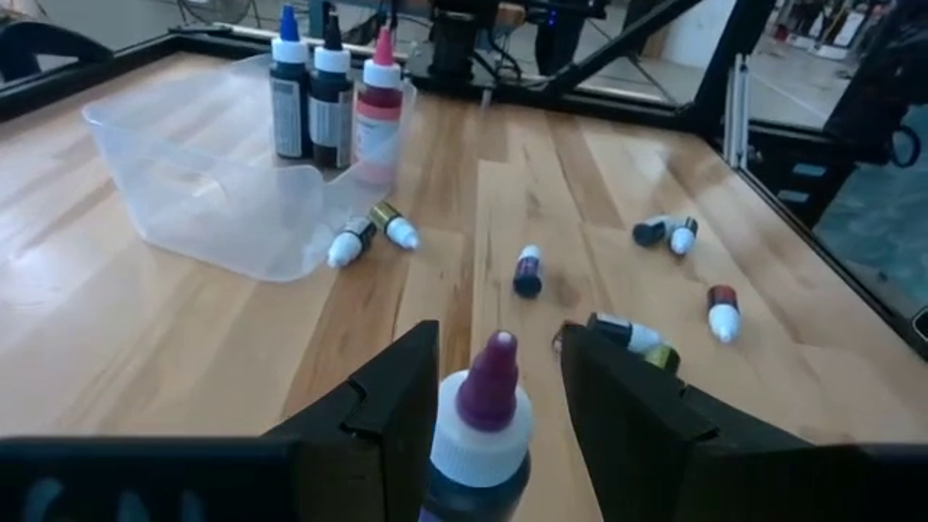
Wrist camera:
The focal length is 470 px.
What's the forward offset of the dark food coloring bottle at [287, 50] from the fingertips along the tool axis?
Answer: 12.8 in.
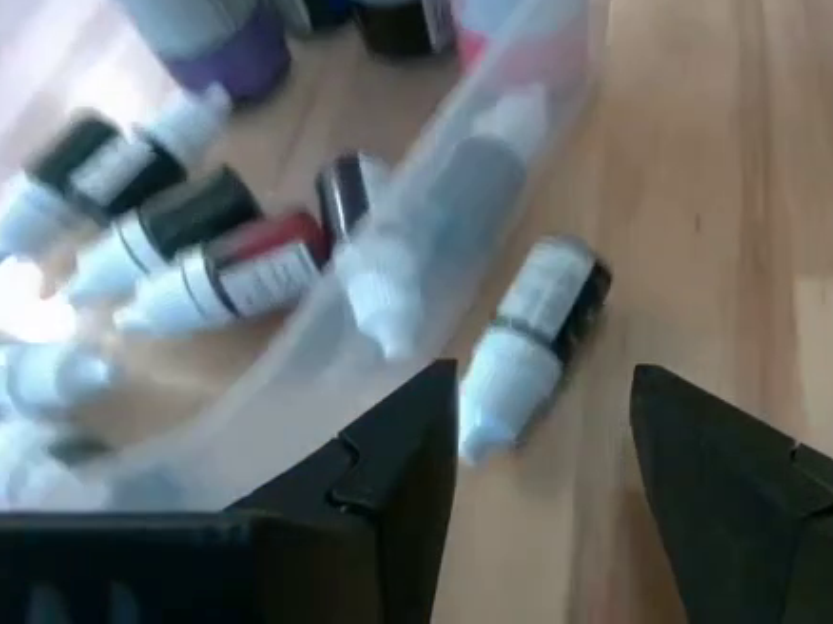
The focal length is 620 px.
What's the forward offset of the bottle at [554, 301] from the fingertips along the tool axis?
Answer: 1.1 in.
